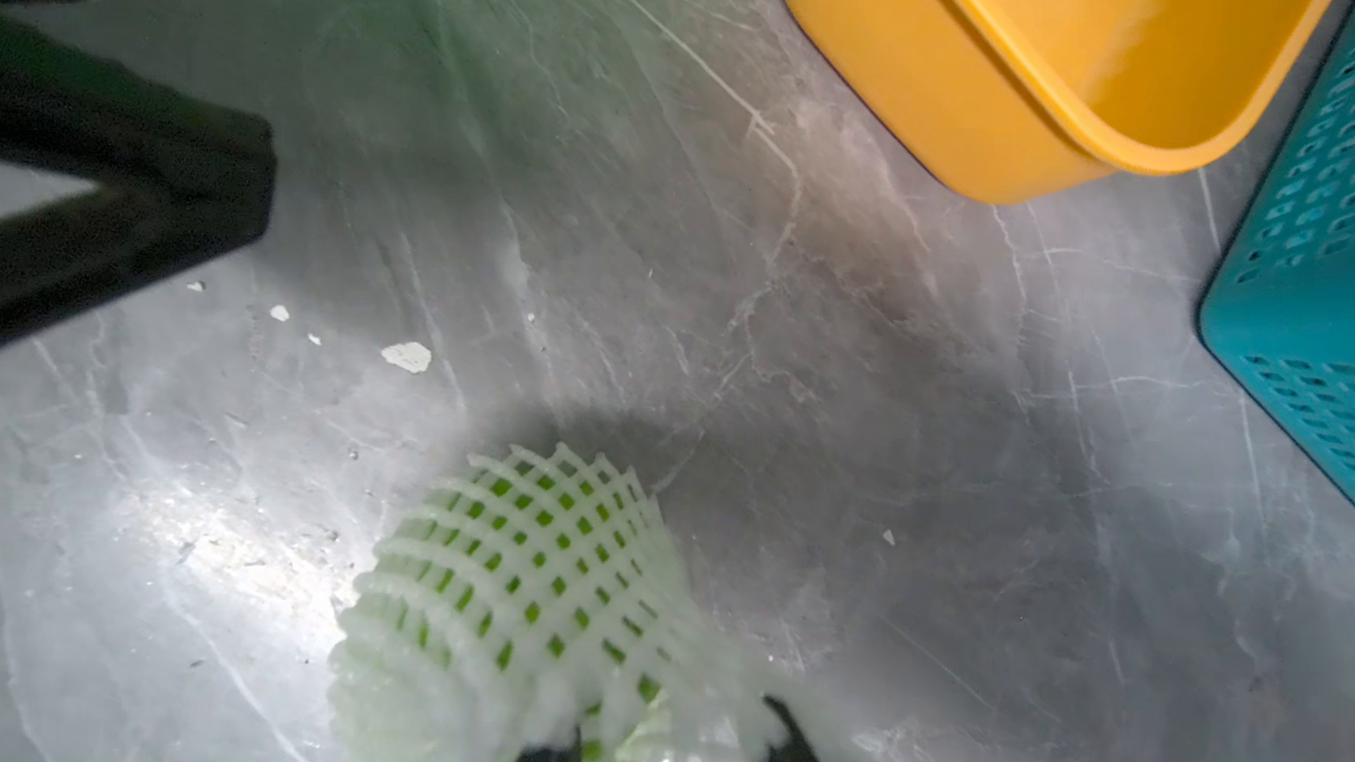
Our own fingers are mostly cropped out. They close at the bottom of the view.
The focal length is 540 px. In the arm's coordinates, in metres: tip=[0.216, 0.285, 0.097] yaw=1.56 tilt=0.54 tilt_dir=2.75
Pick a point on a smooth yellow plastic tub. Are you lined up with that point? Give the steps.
Smooth yellow plastic tub: pixel (1035, 95)
Where the gripper would land: (597, 592)
Offset right in the image ≈ 0.104 m
Offset up in the image ≈ 0.132 m
Image right, in the arm's axes = (cos(yaw), sin(yaw)) = (cos(1.56), sin(1.56)) = (0.011, 1.000)
Image up, in the arm's axes = (-sin(yaw), cos(yaw)) = (-1.000, 0.011)
Move = offset right * image right + offset up * image up = 0.104 * (0.011, 1.000) + 0.132 * (-1.000, 0.011) = (-0.131, 0.105) m
Goal = tip + move = (0.216, 0.285) + (-0.131, 0.105) = (0.085, 0.390) m
Length of the move = sqrt((-0.131)^2 + 0.105^2) = 0.168 m
Lined up (within 0.02 m)? 0.168 >= 0.02, so no
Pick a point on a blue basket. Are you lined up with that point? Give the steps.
Blue basket: pixel (1272, 291)
Where the gripper would land: (597, 592)
Offset right in the image ≈ 0.250 m
Offset up in the image ≈ 0.102 m
Image right, in the arm's axes = (cos(yaw), sin(yaw)) = (cos(1.56), sin(1.56)) = (0.011, 1.000)
Image up, in the arm's axes = (-sin(yaw), cos(yaw)) = (-1.000, 0.011)
Move = offset right * image right + offset up * image up = 0.250 * (0.011, 1.000) + 0.102 * (-1.000, 0.011) = (-0.099, 0.251) m
Goal = tip + move = (0.216, 0.285) + (-0.099, 0.251) = (0.117, 0.536) m
Length of the move = sqrt((-0.099)^2 + 0.251^2) = 0.270 m
Lined up (within 0.02 m)? 0.270 >= 0.02, so no
